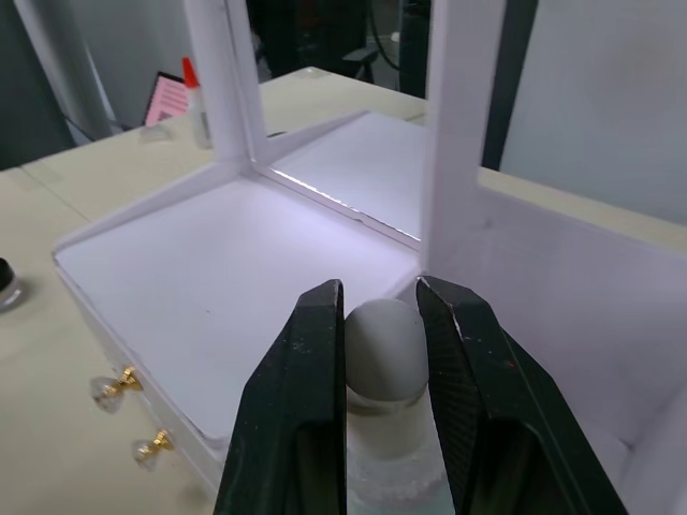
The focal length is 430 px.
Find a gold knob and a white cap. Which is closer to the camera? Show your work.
Gold knob: pixel (105, 391), depth ≈ 19.3 cm
White cap: pixel (384, 329), depth ≈ 8.6 cm
Compare the depths: 8.6 < 19.3
Answer: white cap
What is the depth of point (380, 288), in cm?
18.4
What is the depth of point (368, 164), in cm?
26.6
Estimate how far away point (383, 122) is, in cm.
32.3
